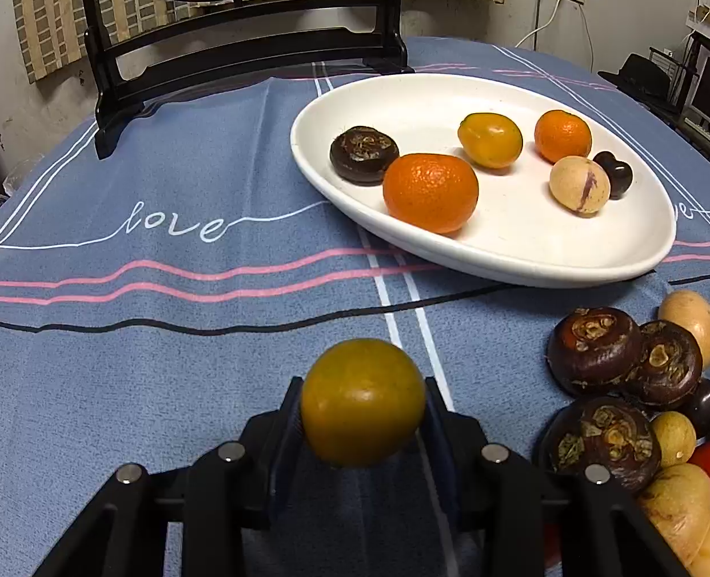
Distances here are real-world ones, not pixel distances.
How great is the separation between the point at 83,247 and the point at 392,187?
0.640 feet

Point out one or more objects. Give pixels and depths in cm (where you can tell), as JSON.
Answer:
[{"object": "yellow-green citrus fruit", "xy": [362, 403], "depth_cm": 9.1}, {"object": "black cable", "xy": [190, 330]}, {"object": "black wooden stand", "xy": [247, 60], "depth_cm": 32.7}, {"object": "white oval plate", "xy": [532, 254]}]

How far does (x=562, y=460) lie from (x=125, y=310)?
19.0 cm

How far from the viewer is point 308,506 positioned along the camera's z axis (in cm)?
9.7

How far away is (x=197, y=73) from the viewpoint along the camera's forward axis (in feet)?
1.051

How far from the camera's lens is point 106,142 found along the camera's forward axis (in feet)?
0.906

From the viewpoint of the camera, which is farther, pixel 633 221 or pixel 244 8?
pixel 244 8

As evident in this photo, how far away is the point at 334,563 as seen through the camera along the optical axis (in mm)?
84

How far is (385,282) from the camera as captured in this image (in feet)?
0.511

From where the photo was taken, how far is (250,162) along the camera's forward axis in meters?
0.225

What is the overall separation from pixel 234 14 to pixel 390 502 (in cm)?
43.5

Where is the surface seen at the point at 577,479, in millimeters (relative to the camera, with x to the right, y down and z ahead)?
(53, 45, 62)

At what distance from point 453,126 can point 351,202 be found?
170 millimetres

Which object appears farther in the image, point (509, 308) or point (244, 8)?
point (244, 8)

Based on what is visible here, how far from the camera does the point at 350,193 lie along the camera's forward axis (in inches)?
7.42

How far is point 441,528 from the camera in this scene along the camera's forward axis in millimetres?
92

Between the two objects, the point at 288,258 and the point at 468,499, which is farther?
the point at 288,258

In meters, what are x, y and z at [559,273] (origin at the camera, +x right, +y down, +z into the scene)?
(0.075, -0.006, 0.113)
